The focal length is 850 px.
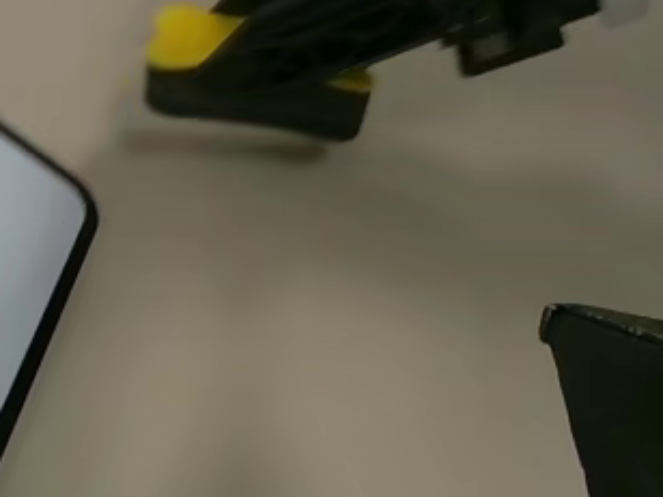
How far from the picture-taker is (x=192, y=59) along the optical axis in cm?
24.2

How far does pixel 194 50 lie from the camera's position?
0.244 meters

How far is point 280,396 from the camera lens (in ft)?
0.738

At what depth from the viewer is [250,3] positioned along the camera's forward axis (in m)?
0.247

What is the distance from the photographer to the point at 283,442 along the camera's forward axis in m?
0.214

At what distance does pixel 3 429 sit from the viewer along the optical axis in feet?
0.607

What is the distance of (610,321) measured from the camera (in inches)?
3.82

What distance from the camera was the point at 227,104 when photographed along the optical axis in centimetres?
24.9

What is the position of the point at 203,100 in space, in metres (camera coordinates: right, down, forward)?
(-0.038, -0.043, 0.247)

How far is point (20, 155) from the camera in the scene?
0.224 metres
